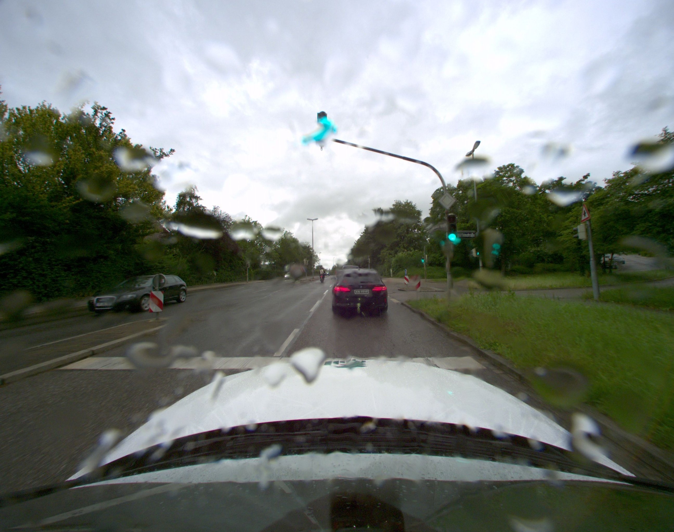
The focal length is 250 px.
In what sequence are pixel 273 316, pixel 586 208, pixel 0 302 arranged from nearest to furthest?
pixel 273 316 < pixel 586 208 < pixel 0 302

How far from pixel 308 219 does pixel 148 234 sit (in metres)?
27.4

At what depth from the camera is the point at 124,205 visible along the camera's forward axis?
49.5ft

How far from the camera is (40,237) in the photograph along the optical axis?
39.6ft

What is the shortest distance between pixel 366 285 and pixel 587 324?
483 centimetres

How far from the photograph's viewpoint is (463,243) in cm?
3828

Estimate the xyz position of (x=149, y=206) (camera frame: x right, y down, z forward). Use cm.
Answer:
(-1315, -392, 1729)

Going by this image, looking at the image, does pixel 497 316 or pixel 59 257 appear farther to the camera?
pixel 59 257

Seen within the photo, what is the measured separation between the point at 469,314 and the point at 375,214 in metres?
52.7

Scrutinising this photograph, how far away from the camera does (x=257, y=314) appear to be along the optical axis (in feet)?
28.1

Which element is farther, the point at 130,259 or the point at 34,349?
the point at 130,259

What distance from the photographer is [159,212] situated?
17.0 metres

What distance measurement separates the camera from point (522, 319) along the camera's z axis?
478cm

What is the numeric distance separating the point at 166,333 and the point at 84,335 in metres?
1.67

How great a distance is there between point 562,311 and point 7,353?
11024mm

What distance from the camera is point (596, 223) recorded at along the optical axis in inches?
370

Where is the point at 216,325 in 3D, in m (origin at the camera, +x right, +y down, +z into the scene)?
(-3.77, 1.81, 7.61)

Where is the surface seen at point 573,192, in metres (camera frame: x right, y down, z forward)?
(32.73, -10.03, 35.63)

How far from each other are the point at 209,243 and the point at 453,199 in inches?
1050

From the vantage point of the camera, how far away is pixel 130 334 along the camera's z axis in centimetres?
670

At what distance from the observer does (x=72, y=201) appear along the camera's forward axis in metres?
14.2

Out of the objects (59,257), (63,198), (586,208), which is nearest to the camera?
(586,208)

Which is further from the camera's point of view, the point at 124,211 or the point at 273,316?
the point at 124,211
